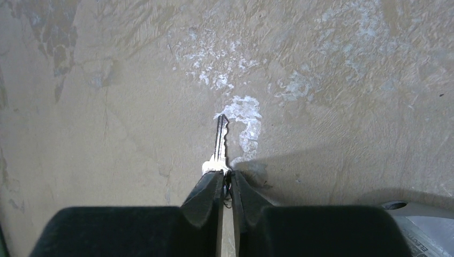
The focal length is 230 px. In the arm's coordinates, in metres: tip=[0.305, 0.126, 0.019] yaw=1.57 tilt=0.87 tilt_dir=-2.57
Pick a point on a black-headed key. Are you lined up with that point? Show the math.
Black-headed key: at (219, 140)
Going straight down, the gripper lands at: (233, 170)
Gap right in the image ≈ -0.010 m
Gap up in the image ≈ 0.019 m
Image right, in the arm's axes = (cos(yaw), sin(yaw)) = (cos(1.57), sin(1.57)) = (0.001, 1.000)
Image up, in the arm's axes = (-sin(yaw), cos(yaw)) = (-1.000, 0.001)
Move = gap right · image right + gap up · image up = -0.010 · (0.001, 1.000) + 0.019 · (-1.000, 0.001) = (-0.019, -0.010) m
Target = tip + move = (0.305, 0.126) + (-0.019, -0.010) = (0.286, 0.116) m
Length of the move = √((-0.019)² + (-0.010)²) = 0.021 m
Lined up (within 0.02 m)? 0.021 ≥ 0.02, so no
